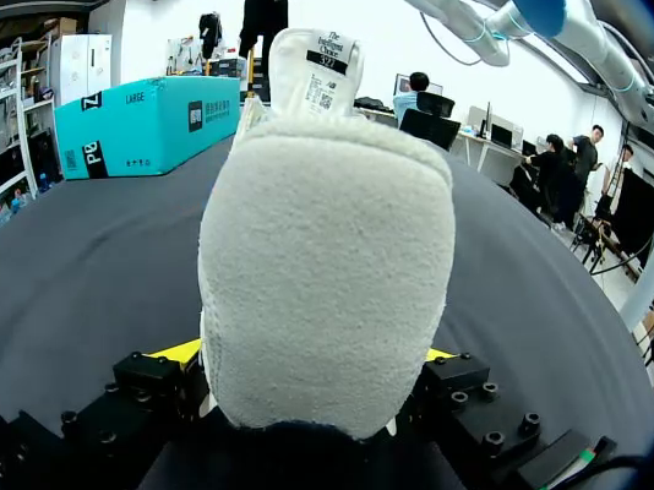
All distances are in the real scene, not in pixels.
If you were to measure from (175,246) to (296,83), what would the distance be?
161 mm

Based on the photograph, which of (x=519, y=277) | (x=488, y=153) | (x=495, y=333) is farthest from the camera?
(x=488, y=153)

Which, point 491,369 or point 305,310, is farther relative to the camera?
point 491,369

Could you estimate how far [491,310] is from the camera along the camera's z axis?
17.5 cm

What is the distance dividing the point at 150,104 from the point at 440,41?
11.544 feet

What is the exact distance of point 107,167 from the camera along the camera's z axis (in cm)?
30.6

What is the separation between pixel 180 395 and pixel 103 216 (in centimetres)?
28.0

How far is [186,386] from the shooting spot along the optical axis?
0.064m

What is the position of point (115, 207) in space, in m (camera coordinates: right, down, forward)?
(-0.257, -0.046, 0.237)

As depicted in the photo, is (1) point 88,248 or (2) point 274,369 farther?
(1) point 88,248

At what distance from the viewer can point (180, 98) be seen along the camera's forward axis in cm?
32.2

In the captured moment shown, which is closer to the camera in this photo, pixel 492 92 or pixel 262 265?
pixel 262 265

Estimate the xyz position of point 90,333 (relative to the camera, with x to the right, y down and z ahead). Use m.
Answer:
(-0.150, 0.058, 0.106)

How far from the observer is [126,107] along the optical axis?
0.256 meters

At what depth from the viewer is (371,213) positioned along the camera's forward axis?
0.046 m

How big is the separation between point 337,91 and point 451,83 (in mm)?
3507

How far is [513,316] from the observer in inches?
6.69

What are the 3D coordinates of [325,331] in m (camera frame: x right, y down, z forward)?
(0.000, 0.017, 0.049)

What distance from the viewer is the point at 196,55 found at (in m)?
2.321

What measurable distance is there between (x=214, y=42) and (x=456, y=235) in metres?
2.666

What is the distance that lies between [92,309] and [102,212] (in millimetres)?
173

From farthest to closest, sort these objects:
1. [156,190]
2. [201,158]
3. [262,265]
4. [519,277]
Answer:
[201,158], [156,190], [519,277], [262,265]

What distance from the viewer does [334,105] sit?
0.143 m
